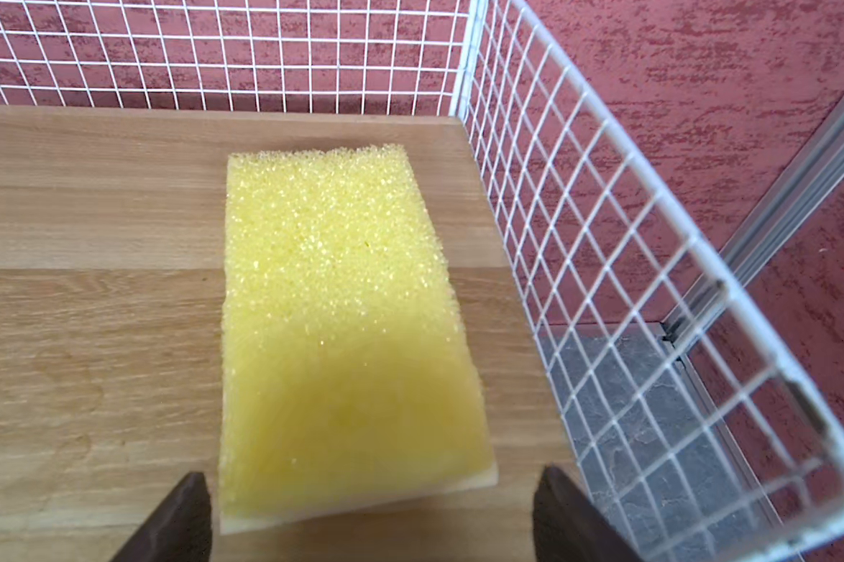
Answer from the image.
Operator: What would the yellow sponge at (352, 423) measure tip to tip? Answer in cm.
Robot: 11.2
Operator: Grasp planning: width of the yellow sponge at (352, 423)? Answer in cm.
Robot: 6.5
Operator: What depth would a depth sensor at the camera report for the yellow sponge at (352, 423)? Answer in cm.
Robot: 11.7
